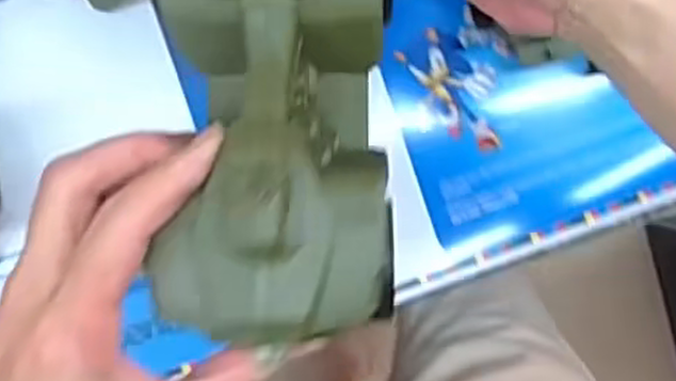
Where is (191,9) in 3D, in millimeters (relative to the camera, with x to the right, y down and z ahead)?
(-50, -63, 286)

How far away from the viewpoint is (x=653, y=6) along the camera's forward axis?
0.27m

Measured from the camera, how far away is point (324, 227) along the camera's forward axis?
268 millimetres

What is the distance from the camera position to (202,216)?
269mm

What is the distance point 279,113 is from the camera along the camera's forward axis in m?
0.27

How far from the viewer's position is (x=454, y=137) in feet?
1.76

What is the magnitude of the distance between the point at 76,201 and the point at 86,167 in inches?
0.44

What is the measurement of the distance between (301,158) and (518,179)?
30.4 centimetres

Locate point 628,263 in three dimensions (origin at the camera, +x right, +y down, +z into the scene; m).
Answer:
(0.455, 0.114, 1.247)

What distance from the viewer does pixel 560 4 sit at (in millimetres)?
281

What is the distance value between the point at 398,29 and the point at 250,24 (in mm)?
265

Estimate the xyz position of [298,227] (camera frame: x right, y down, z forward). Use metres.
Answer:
(-0.012, 0.012, 0.268)

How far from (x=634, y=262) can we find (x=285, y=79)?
1.09 m

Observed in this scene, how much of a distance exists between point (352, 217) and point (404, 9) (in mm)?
294

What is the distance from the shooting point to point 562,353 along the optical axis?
59.7cm

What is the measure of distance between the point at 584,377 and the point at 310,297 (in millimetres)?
379

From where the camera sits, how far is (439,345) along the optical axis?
2.081ft

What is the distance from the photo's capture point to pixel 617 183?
53.5 centimetres
